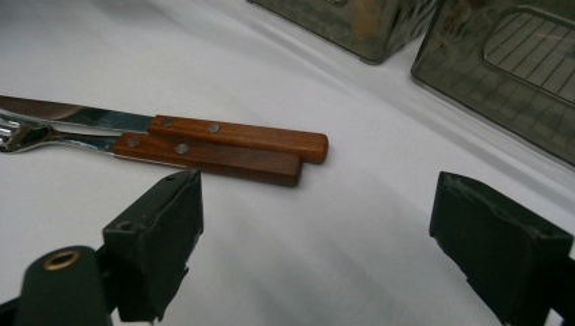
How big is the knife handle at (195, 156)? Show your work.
True size: about 9.7 cm
Opposite edges: (115, 145), (300, 171)
Size in the image = sqrt((300 - 115)^2 + (171 - 145)^2) = 187 px
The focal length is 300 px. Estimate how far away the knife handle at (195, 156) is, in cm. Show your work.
Depth = focal length * true size / size in the image = 300 * 9.7 / 187 = 15.6 cm
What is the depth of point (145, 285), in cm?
6.2
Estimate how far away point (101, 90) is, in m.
0.19
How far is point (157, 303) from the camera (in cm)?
6.6
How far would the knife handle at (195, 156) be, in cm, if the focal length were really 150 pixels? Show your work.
Depth = focal length * true size / size in the image = 150 * 9.7 / 187 = 7.8 cm
